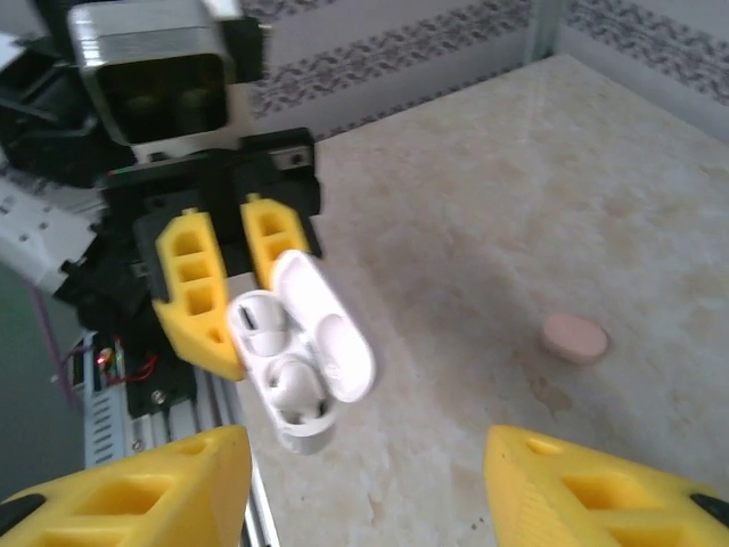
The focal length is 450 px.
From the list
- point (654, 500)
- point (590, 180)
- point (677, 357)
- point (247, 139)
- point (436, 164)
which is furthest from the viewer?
point (436, 164)

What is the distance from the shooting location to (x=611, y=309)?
0.471 meters

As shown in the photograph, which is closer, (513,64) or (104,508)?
(104,508)

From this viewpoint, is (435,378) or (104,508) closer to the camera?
(104,508)

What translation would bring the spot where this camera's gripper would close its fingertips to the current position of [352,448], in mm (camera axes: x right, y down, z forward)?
(-12, 123, 323)

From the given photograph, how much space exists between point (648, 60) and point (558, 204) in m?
0.312

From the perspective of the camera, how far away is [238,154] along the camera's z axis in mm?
195

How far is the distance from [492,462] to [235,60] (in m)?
0.151

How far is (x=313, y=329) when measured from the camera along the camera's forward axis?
0.148m

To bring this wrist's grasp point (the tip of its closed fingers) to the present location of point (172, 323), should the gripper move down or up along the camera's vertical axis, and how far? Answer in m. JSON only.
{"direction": "up", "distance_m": 0.019}

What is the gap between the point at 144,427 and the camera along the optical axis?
0.455 metres

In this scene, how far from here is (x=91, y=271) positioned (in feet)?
1.311

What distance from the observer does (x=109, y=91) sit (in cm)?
13.6

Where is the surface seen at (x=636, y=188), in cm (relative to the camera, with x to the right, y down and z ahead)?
(35.0, -11.6, 57.3)

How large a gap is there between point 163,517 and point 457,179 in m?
0.616

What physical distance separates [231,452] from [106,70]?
0.378ft

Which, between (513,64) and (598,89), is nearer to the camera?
(598,89)

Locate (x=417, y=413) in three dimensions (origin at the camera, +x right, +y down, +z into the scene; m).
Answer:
(0.051, 0.129, 0.429)

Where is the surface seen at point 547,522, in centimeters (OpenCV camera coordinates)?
(2.6, 3.5, 6.3)

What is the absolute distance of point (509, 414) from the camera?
0.417 metres

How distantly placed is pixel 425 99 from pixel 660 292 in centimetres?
53.9

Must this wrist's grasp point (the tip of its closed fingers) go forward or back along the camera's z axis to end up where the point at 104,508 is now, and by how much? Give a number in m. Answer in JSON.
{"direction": "back", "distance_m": 0.026}

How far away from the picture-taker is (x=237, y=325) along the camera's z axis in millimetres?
151

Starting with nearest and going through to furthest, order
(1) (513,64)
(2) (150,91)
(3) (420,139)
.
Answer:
(2) (150,91)
(3) (420,139)
(1) (513,64)

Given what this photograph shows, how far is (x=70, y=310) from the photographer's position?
0.577 m

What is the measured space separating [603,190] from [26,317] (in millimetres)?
767

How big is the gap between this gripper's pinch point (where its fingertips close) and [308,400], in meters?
0.047
